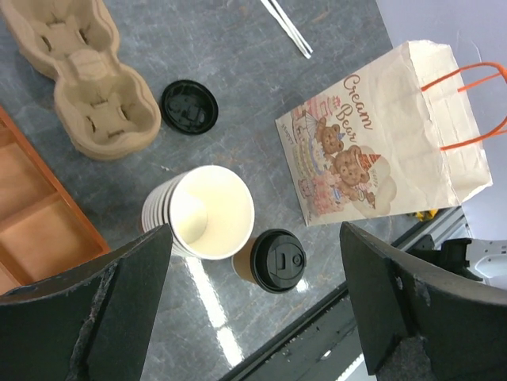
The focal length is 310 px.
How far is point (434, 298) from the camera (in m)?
0.070
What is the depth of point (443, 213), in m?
0.852
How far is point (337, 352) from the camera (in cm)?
57.3
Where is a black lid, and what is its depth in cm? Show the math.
Pixel: (188, 106)
Edges: (162, 94), (215, 120)
Size in pixels = sqrt((215 - 162)^2 + (120 - 94)^2) = 59 px
Actual size ≈ 8.9 cm
Distance = focal length * actual size / size in pixels = 310 * 8.9 / 59 = 46.8 cm
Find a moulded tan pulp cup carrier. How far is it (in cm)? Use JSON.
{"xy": [108, 111], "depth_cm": 40.1}
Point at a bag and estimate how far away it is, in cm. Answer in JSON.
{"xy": [386, 143], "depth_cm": 41.1}
